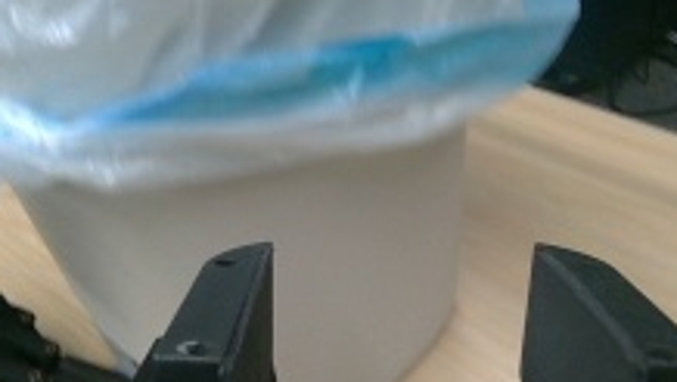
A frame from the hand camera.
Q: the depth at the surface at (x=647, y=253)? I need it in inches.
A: 15.6
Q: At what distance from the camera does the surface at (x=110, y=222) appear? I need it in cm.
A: 21.3
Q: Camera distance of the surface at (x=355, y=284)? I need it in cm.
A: 27.3
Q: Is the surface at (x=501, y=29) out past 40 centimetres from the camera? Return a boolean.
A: false
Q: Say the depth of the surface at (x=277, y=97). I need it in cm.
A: 18.9
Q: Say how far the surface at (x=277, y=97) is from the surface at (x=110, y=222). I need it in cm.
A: 7.0
